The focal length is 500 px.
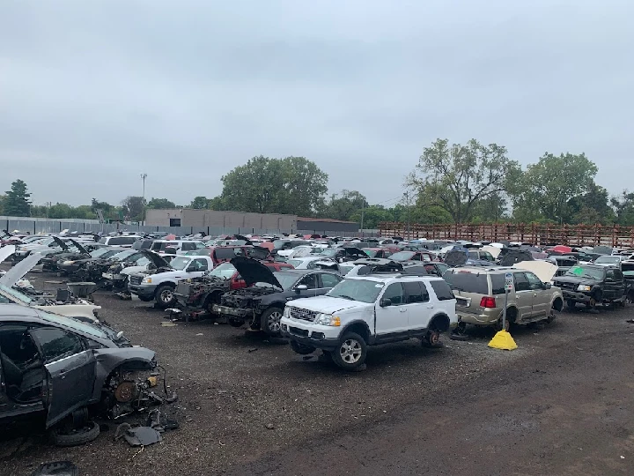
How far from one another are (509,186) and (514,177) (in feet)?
4.49

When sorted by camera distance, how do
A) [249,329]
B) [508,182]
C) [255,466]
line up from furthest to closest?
[508,182] > [249,329] > [255,466]

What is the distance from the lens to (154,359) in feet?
22.2

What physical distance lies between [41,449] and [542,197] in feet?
256

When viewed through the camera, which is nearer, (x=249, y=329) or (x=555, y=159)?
(x=249, y=329)

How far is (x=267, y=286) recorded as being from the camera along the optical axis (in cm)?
1225

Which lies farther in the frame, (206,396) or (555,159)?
(555,159)

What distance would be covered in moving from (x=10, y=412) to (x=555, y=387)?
8092mm

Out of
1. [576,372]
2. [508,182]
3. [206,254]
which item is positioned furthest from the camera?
[508,182]

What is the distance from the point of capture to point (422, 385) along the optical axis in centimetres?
855

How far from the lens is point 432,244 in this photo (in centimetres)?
3284

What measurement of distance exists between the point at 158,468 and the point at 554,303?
13.3 metres

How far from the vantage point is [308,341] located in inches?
355

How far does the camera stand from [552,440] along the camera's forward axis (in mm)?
6336

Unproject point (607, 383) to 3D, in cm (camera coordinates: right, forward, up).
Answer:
(517, 887, -258)

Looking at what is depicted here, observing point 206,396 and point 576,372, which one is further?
point 576,372

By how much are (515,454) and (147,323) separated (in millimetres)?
10106

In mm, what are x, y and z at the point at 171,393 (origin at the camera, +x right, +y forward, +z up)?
(-2222, 7590, -2370)

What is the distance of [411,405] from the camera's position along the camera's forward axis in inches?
297

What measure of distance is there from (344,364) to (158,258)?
388 inches

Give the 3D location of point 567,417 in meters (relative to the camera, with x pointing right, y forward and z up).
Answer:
(3.59, 7.14, -2.57)

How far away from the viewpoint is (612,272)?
57.9 feet

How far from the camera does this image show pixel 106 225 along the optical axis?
191 feet
